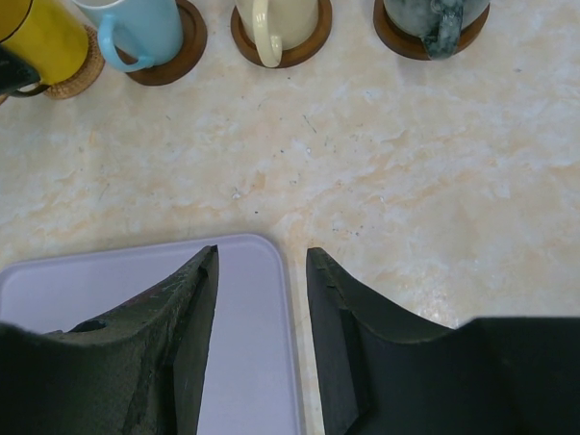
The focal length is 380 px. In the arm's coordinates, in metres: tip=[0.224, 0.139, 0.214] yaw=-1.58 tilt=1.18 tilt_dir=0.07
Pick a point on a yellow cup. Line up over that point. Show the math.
Yellow cup: pixel (10, 6)
Going straight down, the gripper lands at: (310, 294)
Offset right in the image ≈ -0.283 m
Offset up in the image ≈ 0.278 m
Image right, in the arm's axes = (cos(yaw), sin(yaw)) = (cos(-1.58), sin(-1.58)) = (-0.009, -1.000)
Image up, in the arm's axes = (-sin(yaw), cos(yaw)) = (1.000, -0.009)
Move = offset right * image right + offset up * image up = -0.283 * (-0.009, -1.000) + 0.278 * (1.000, -0.009) = (0.281, 0.280) m
Target = tip + move = (0.224, 0.139) + (0.281, 0.280) = (0.505, 0.419) m
Length of the move = sqrt(0.281^2 + 0.280^2) = 0.397 m
Lined up already (within 0.02 m)? 0.397 >= 0.02, so no
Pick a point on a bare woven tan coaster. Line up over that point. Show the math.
Bare woven tan coaster: pixel (89, 71)
Going straight down, the gripper lands at: (310, 294)
Offset right in the image ≈ -0.243 m
Offset up in the image ≈ 0.251 m
Image right, in the arm's axes = (cos(yaw), sin(yaw)) = (cos(-1.58), sin(-1.58)) = (-0.009, -1.000)
Image up, in the arm's axes = (-sin(yaw), cos(yaw)) = (1.000, -0.009)
Move = offset right * image right + offset up * image up = -0.243 * (-0.009, -1.000) + 0.251 * (1.000, -0.009) = (0.253, 0.241) m
Target = tip + move = (0.224, 0.139) + (0.253, 0.241) = (0.477, 0.380) m
Length of the move = sqrt(0.253^2 + 0.241^2) = 0.349 m
Lined up already (within 0.02 m)? 0.349 >= 0.02, so no
